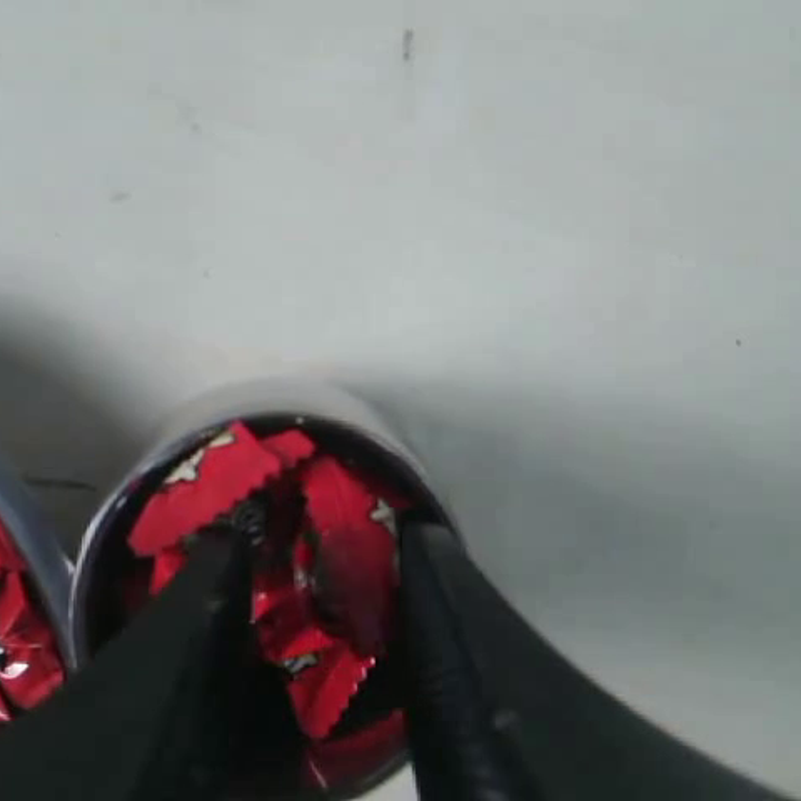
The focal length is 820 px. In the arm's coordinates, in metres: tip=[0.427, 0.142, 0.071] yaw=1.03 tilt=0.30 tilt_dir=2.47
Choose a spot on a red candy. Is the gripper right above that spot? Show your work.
Red candy: pixel (22, 654)
Going straight down, the gripper lands at: (327, 571)
Error right in the picture ≈ -0.064 m
Error up in the picture ≈ -0.039 m
Picture right, in the arm's axes = (cos(yaw), sin(yaw)) = (cos(1.03), sin(1.03)) = (0.515, 0.857)
Picture up, in the arm's axes = (-sin(yaw), cos(yaw)) = (-0.857, 0.515)
Move = error right * picture right + error up * picture up = -0.064 * (0.515, 0.857) + (-0.039) * (-0.857, 0.515) = (0.000, -0.075) m
Target = tip + move = (0.427, 0.142) + (0.000, -0.075) = (0.427, 0.067) m
Distance to move = sqrt(0.000^2 + (-0.075)^2) = 0.075 m
Lined up (within 0.02 m)? 0.075 >= 0.02, so no
